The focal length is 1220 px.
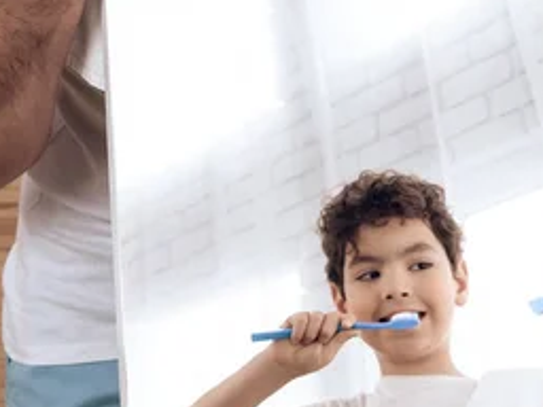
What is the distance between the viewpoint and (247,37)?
1083 mm

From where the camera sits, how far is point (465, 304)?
1.17 meters

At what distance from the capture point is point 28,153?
115 cm

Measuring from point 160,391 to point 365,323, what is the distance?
7.8 inches

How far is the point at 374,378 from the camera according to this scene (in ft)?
3.64

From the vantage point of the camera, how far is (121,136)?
3.38ft

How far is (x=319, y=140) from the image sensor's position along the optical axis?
111 centimetres

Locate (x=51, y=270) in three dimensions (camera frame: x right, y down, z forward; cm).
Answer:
(-22, 7, 125)

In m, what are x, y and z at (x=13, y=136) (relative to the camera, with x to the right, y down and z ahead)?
(-0.23, -0.06, 1.14)

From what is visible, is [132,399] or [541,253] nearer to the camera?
[132,399]

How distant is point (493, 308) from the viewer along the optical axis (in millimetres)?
1184

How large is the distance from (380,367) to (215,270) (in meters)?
0.18

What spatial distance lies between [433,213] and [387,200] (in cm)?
5

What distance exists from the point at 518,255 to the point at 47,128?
47cm

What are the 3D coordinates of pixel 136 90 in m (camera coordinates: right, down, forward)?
(-0.11, -0.10, 1.04)

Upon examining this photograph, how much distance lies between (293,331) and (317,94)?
0.71ft

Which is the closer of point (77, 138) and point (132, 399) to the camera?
point (132, 399)

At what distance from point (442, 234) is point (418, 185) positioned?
0.05 meters

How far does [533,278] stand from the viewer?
1.21m

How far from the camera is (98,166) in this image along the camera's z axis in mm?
1219
